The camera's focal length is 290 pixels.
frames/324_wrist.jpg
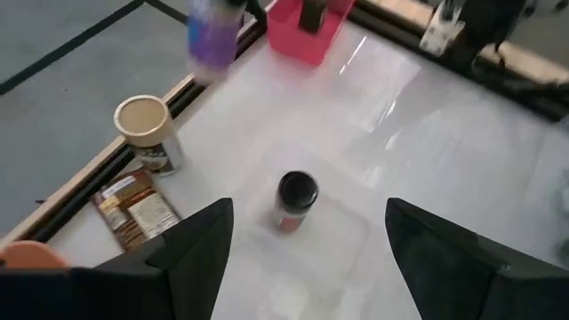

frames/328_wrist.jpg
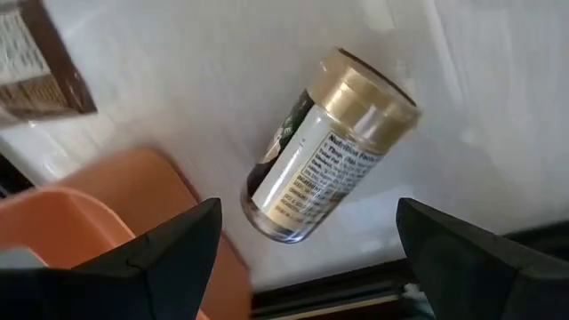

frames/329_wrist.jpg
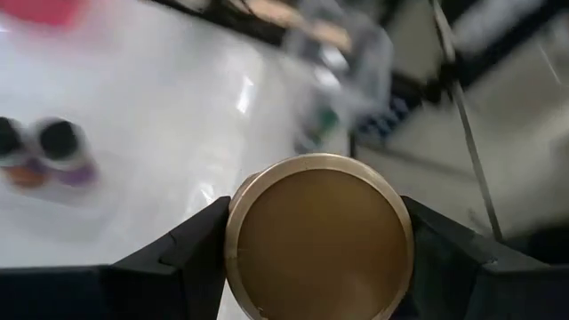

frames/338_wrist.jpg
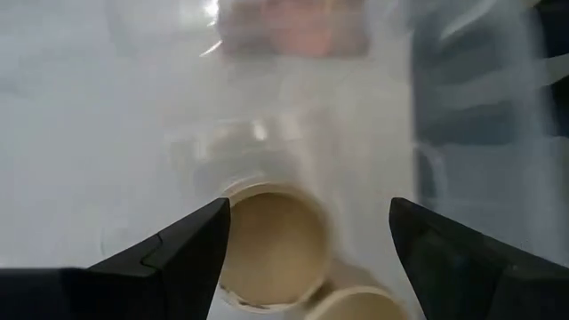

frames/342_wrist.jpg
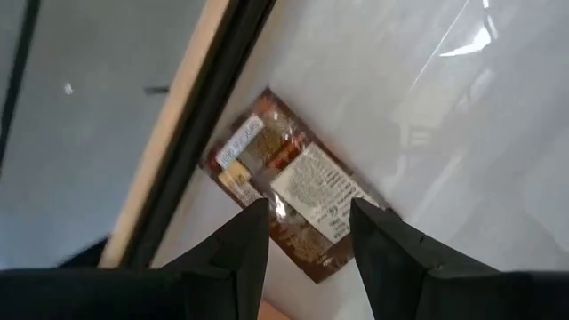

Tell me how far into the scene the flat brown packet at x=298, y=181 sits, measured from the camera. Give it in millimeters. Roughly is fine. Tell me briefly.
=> Depth: 189 mm.
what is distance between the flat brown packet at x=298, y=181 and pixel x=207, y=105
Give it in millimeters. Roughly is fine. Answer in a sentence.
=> It comes to 81 mm.
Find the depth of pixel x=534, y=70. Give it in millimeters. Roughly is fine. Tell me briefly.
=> 159 mm from the camera.
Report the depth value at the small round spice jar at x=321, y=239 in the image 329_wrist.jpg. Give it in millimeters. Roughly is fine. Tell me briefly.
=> Roughly 84 mm from the viewpoint.
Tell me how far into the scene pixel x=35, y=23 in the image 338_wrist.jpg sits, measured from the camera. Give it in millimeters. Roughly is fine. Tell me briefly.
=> Close to 206 mm.
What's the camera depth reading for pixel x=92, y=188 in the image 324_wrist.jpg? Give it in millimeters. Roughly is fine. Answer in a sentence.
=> It's about 380 mm away.
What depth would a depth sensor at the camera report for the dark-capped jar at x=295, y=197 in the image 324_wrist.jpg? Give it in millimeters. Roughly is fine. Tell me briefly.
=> About 308 mm.
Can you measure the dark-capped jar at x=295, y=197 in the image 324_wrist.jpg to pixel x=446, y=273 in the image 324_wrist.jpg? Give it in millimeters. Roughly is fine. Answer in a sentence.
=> They're about 238 mm apart.
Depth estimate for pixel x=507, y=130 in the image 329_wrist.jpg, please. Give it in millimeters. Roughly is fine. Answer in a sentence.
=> It's 2442 mm away.
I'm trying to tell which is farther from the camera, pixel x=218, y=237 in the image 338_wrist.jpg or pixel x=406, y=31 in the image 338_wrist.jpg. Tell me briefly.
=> Farther: pixel x=406, y=31 in the image 338_wrist.jpg
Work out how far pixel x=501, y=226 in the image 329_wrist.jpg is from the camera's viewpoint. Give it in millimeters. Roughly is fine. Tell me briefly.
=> 1844 mm from the camera.
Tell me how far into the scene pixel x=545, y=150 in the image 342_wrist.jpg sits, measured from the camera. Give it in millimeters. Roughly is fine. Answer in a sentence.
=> It's roughly 165 mm from the lens.
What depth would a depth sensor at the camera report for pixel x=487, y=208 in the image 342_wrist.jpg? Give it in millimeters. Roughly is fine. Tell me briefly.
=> About 178 mm from the camera.
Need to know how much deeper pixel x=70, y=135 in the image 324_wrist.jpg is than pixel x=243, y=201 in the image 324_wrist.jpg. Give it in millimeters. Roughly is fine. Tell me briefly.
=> 941 mm, approximately.
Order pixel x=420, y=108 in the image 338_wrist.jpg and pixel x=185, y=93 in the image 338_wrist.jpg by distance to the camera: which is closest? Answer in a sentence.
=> I'd say pixel x=185, y=93 in the image 338_wrist.jpg.
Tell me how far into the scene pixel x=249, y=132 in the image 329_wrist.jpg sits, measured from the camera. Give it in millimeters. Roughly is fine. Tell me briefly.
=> Close to 557 mm.
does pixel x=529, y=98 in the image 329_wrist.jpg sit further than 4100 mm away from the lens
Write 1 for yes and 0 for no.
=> 0
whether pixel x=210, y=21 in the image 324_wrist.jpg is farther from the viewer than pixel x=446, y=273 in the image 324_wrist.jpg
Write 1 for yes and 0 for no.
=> 1
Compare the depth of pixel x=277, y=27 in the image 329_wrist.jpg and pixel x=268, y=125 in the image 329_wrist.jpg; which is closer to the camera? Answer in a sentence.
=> Pixel x=268, y=125 in the image 329_wrist.jpg sits closer.
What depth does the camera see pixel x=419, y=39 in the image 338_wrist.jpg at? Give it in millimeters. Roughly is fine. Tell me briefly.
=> Estimated at 261 mm.
